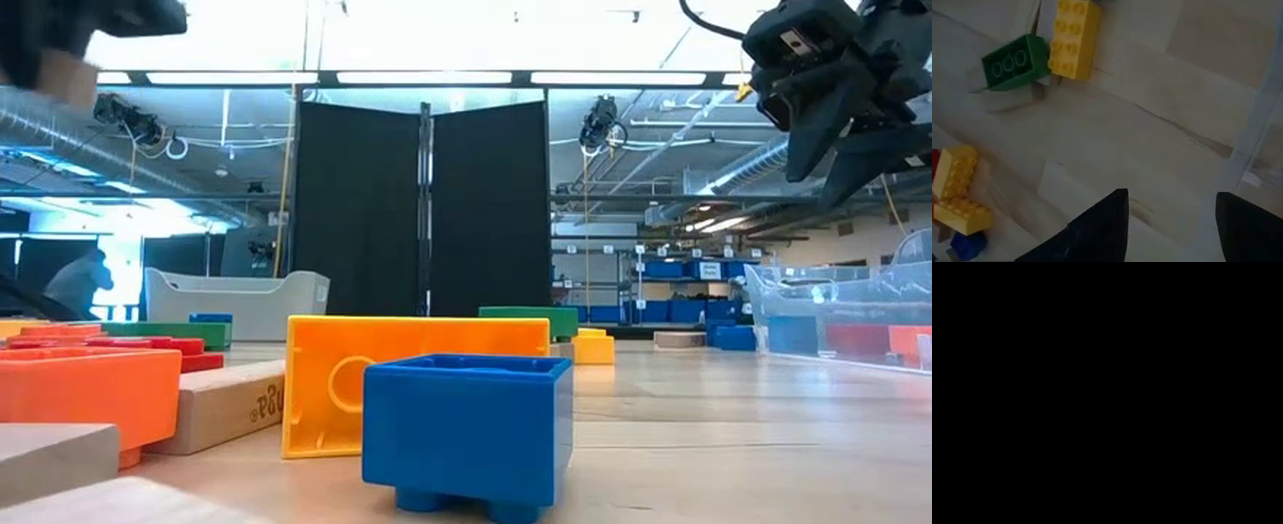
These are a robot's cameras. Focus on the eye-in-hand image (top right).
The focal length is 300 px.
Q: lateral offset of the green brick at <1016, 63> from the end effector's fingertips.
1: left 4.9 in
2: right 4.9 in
1: left 4.9 in
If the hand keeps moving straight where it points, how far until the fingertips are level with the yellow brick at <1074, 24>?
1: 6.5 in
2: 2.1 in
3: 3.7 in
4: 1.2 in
1: 6.5 in
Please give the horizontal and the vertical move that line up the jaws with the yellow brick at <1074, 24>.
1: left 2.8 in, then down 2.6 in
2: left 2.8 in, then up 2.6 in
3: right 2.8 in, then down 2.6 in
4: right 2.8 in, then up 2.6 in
2: left 2.8 in, then up 2.6 in
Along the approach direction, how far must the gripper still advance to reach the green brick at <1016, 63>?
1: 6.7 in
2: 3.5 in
1: 6.7 in
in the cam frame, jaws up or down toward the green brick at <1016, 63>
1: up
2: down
1: up
